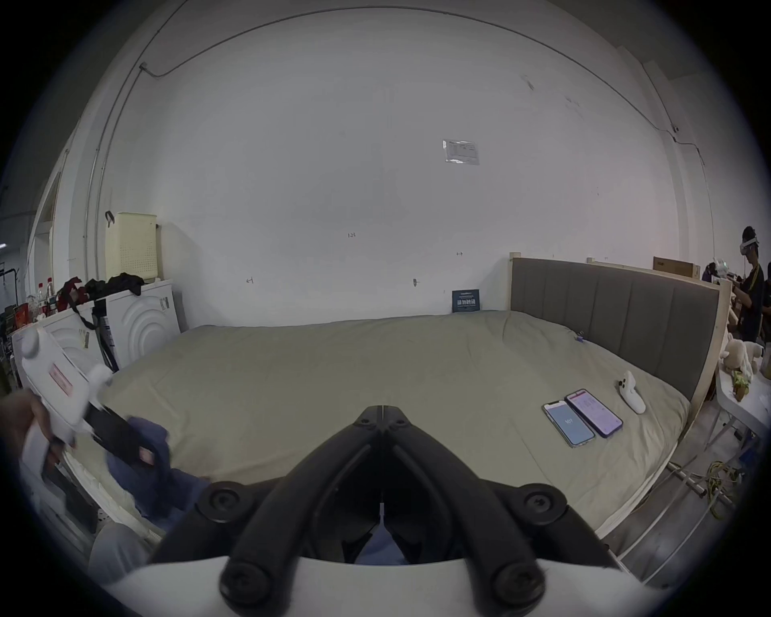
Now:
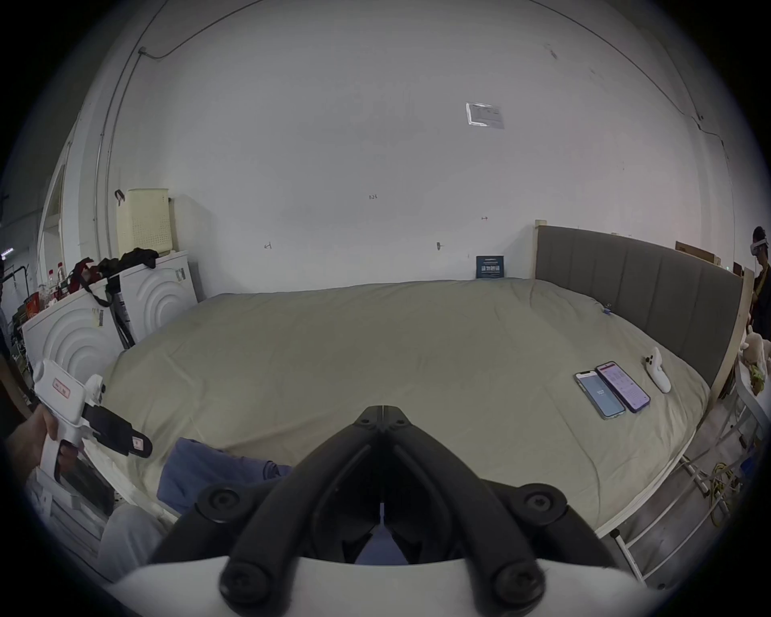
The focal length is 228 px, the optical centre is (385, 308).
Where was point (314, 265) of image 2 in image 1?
[295, 301]
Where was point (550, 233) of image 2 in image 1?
[524, 265]
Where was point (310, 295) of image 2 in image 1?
[290, 331]
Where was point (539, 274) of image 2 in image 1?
[514, 305]
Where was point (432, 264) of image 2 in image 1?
[409, 300]
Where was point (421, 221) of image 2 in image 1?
[398, 258]
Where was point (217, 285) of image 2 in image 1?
[200, 316]
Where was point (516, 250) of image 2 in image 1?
[491, 283]
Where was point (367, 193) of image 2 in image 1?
[346, 231]
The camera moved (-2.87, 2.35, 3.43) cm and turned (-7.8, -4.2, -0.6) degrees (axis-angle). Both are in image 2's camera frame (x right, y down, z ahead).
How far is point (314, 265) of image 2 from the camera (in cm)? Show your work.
Match in image 1: (295, 301)
Lens distortion: small
Without the rotation = (295, 301) rotated by (7.8, 4.2, 0.6) degrees = (313, 269)
Shift in y = 269 - 265 = 4 px, too small to triangulate
Depth by eye ≈ 121.6 cm
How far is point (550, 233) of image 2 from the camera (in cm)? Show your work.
Match in image 1: (524, 265)
Lens distortion: too large to triangulate
Depth by eye ≈ 93.2 cm
